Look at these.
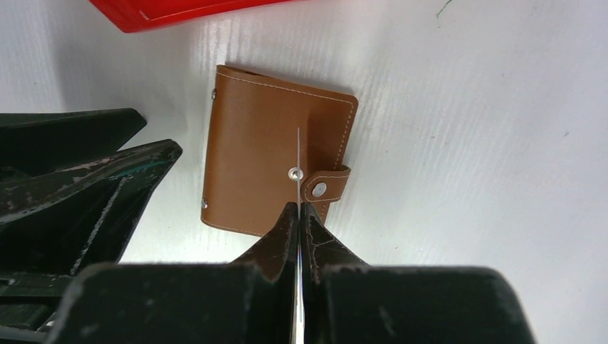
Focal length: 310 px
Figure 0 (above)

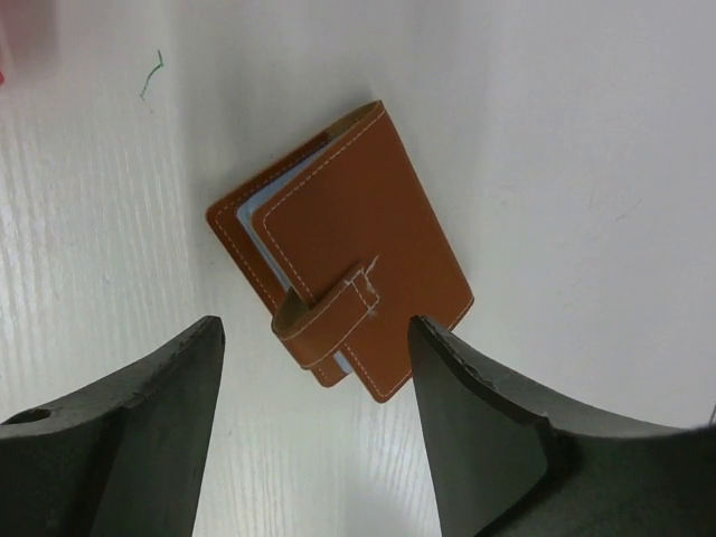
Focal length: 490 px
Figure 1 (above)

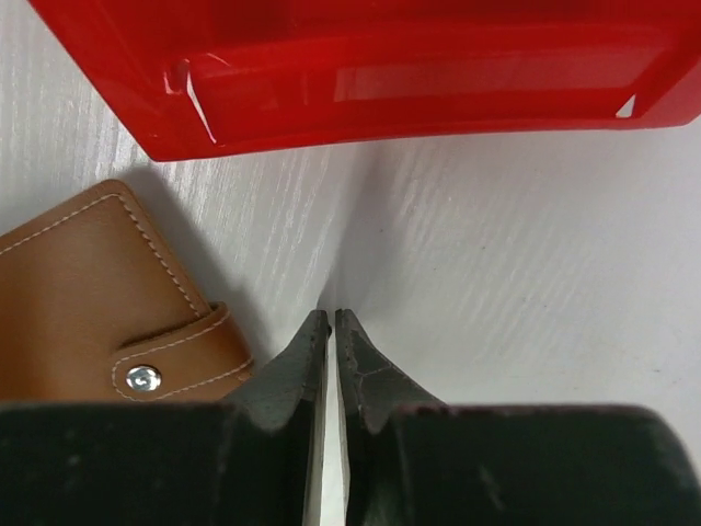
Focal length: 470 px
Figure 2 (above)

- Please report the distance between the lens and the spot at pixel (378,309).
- 6.0 in
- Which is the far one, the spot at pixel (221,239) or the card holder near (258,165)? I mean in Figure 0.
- the spot at pixel (221,239)
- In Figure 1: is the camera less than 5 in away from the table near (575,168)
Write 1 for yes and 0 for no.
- 0
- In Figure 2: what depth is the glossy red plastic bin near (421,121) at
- 3.9 in
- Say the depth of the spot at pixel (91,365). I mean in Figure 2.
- 5.4 in
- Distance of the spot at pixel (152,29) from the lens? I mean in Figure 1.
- 6.1 in
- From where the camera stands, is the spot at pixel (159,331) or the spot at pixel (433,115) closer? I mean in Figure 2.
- the spot at pixel (433,115)
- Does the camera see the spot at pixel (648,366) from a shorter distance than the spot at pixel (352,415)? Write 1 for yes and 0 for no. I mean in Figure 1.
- 0
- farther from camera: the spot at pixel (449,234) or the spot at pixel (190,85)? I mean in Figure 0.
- the spot at pixel (449,234)
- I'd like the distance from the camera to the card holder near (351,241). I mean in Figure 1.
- 7.1 in
